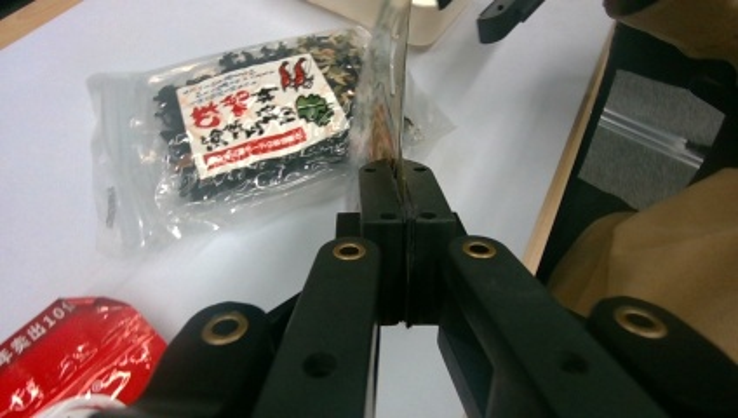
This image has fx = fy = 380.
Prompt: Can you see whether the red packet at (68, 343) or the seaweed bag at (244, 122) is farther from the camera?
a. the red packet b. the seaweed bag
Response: b.

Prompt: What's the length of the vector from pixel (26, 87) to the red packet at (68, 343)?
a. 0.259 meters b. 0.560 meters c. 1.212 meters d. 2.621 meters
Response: a.

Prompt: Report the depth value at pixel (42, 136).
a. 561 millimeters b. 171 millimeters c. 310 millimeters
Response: c.

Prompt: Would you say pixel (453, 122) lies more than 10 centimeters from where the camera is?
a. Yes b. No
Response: a.

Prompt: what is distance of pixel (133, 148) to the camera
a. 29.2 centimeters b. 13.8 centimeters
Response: a.

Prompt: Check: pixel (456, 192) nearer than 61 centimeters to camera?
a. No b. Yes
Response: b.

